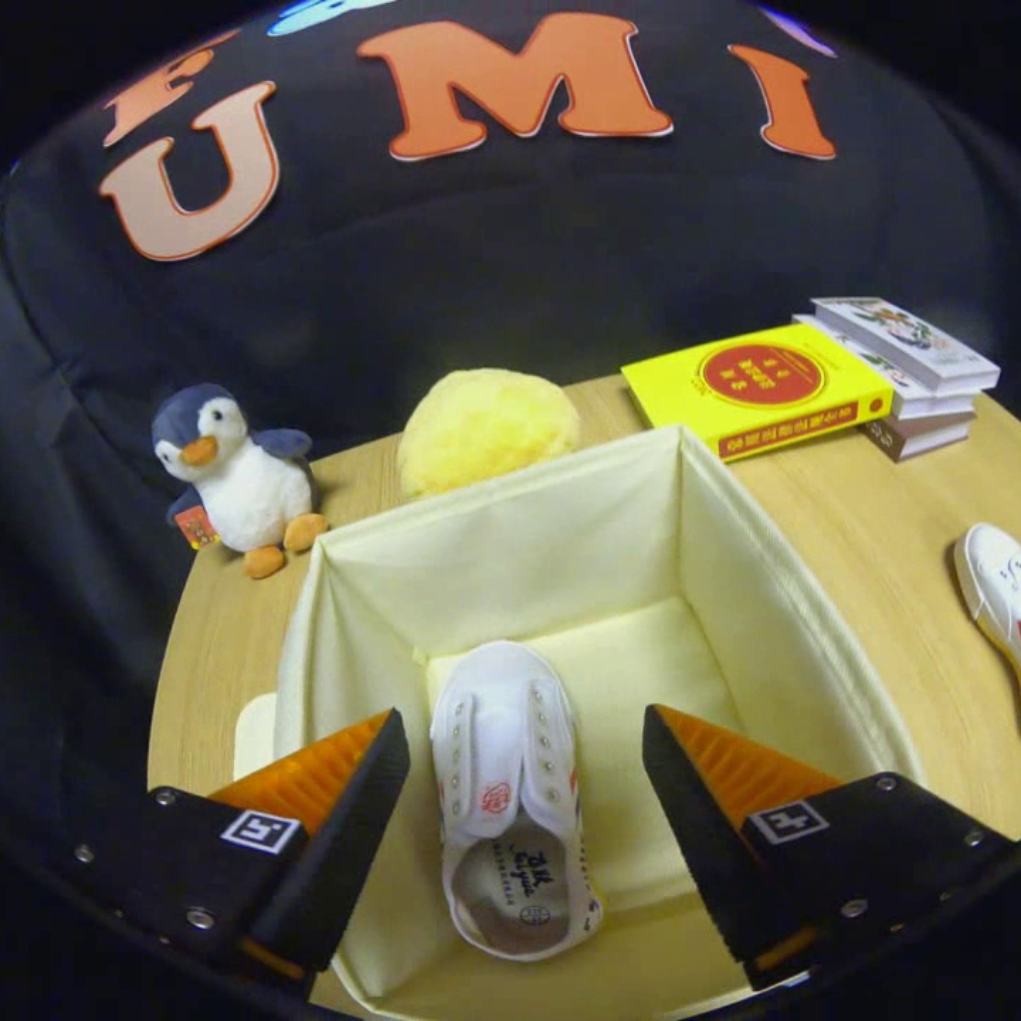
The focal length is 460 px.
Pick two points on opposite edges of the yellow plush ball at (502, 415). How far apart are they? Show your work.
True span: about 15.1 cm
Edge pixels: (398, 447), (567, 396)
Span in pixels = sqrt((567 - 398)^2 + (447 - 396)^2) = 177 px
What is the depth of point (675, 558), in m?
0.283
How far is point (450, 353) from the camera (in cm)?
62.5
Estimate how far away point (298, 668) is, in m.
0.173
